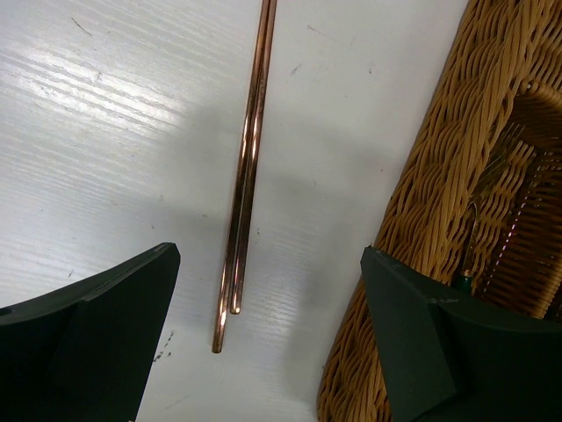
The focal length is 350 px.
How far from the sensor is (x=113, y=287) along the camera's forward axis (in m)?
0.095

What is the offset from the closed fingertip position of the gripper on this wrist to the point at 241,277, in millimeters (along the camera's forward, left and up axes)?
(74, 20, -24)

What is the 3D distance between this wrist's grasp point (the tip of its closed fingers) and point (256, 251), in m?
0.077

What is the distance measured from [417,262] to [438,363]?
0.118 m

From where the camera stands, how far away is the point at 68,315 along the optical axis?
2.97 inches

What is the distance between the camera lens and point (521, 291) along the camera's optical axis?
23.6 centimetres

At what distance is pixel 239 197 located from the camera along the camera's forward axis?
0.213 m

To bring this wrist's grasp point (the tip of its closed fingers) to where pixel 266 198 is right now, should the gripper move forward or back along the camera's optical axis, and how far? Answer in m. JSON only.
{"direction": "forward", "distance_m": 0.070}

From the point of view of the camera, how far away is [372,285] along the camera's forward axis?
5.23 inches

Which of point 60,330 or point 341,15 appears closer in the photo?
point 60,330

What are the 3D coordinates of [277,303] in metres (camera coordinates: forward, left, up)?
(0.237, 0.002, -0.061)

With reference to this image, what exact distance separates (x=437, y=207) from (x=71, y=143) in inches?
7.93

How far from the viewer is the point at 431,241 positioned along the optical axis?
0.185 m

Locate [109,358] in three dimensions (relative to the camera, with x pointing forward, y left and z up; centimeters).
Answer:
(9.3, 4.7, -3.9)

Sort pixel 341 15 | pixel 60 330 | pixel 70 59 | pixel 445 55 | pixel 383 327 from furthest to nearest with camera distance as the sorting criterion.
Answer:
pixel 445 55, pixel 341 15, pixel 70 59, pixel 383 327, pixel 60 330

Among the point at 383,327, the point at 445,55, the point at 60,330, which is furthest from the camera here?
the point at 445,55

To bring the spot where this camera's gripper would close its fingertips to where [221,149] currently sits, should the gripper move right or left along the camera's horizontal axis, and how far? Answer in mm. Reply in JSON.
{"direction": "left", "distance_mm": 29}

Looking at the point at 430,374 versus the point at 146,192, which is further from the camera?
the point at 146,192

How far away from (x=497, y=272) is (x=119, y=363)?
10.41 inches

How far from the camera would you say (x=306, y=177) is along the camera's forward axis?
223mm

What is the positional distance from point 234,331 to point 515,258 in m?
0.209

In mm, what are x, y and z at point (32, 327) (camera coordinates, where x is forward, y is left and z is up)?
(65, 47, -21)

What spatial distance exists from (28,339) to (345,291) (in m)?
0.210

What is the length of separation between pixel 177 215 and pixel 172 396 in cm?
12.5

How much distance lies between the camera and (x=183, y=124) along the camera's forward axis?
198 mm

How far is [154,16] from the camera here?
183 millimetres

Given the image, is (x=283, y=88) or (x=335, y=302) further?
(x=335, y=302)
